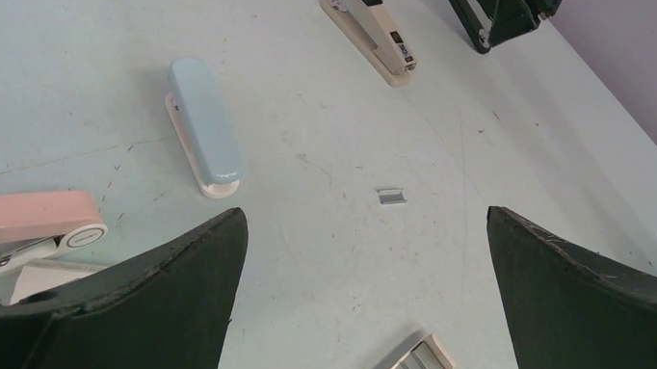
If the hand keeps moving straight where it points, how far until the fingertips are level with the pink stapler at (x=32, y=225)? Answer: 38 mm
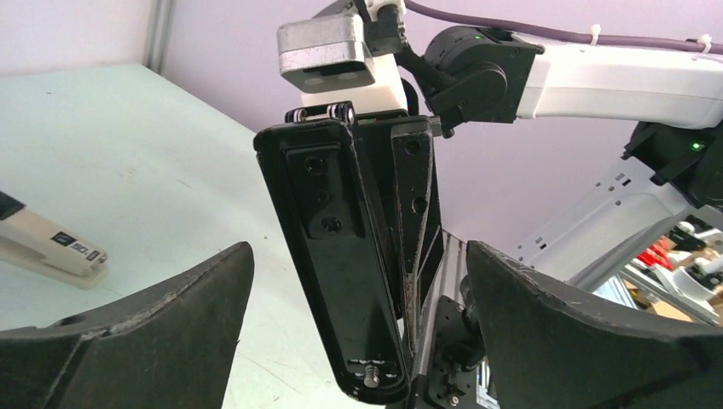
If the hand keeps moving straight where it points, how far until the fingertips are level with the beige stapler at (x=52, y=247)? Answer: 106 mm
